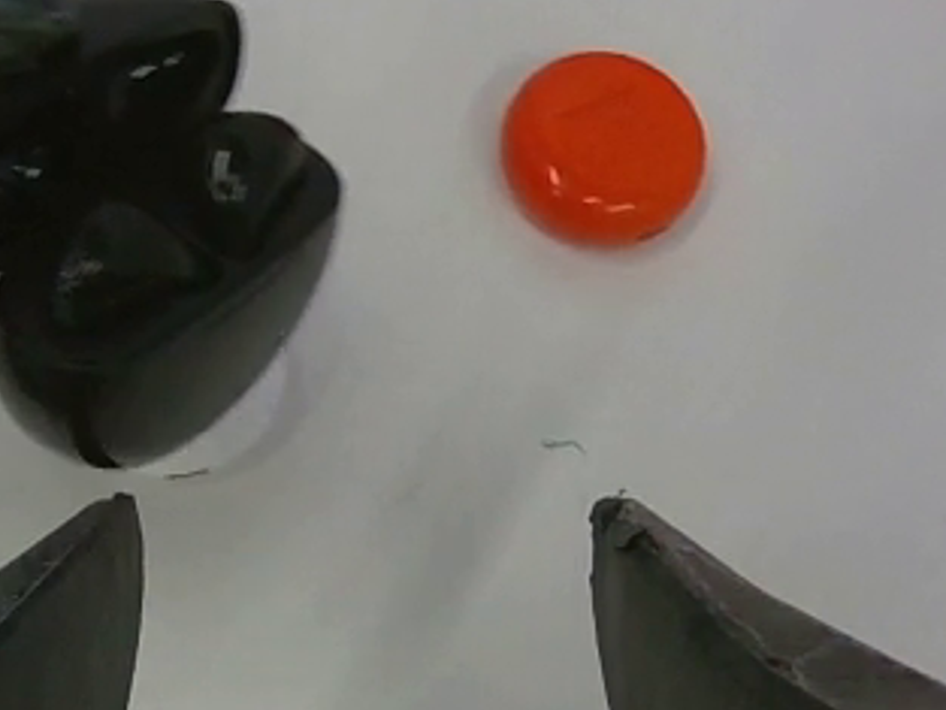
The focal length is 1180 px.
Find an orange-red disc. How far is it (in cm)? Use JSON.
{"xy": [605, 149], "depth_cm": 27.2}
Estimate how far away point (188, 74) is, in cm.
13.3
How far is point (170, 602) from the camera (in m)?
0.245
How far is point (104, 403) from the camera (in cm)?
12.1
